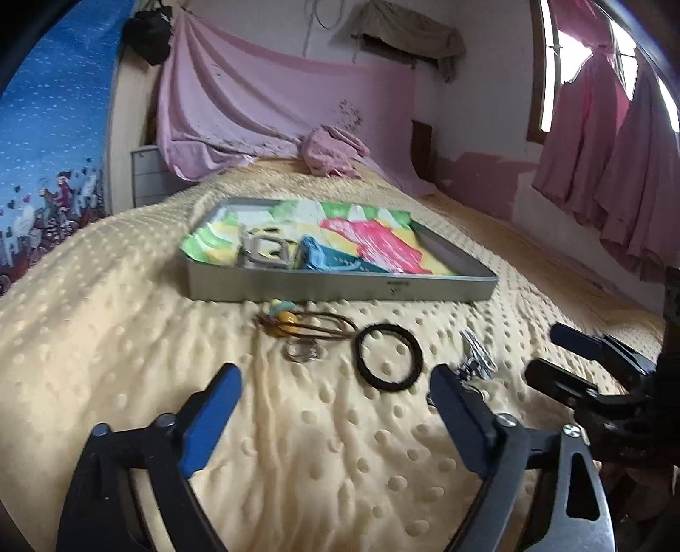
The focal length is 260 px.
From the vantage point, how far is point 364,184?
971mm

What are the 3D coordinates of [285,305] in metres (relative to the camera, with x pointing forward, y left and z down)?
(0.189, 0.037, 0.007)

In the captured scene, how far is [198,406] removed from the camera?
0.07 meters

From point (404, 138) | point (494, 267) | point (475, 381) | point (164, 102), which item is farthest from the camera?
point (404, 138)

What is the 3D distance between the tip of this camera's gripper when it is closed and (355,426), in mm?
40

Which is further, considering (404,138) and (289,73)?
(404,138)

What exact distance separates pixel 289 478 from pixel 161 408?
73mm

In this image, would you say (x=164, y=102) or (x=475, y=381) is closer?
(x=475, y=381)

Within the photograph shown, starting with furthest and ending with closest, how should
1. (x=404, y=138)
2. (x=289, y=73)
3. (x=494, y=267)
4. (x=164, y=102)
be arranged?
(x=404, y=138) → (x=289, y=73) → (x=164, y=102) → (x=494, y=267)

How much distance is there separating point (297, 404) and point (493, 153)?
5.327 ft

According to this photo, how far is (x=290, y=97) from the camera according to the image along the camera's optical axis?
126.3cm

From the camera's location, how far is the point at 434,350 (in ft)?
0.63

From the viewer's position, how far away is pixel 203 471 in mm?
89

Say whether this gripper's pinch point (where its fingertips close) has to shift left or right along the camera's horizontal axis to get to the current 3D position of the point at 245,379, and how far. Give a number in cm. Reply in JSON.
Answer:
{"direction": "left", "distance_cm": 5.2}

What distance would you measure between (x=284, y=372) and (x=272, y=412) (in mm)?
30

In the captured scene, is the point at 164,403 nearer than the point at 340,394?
Yes

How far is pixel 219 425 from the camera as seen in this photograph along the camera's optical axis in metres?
0.08

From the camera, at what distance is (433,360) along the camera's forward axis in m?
0.18

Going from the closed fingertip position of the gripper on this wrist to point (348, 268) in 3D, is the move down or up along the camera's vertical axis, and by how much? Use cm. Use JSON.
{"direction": "up", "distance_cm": 5.9}

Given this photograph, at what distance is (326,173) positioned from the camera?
1.03 metres

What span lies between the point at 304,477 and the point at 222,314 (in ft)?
0.43

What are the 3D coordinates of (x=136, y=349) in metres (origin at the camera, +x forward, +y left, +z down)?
(0.128, 0.126, 0.034)

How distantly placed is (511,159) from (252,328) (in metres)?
1.51

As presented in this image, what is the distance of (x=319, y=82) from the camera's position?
1.27 metres

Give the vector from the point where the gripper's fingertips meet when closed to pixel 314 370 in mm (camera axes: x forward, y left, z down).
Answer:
(26, 13, 11)

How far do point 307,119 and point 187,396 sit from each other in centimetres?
169.3

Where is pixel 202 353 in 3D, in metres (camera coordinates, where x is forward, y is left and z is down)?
(0.146, 0.084, 0.036)
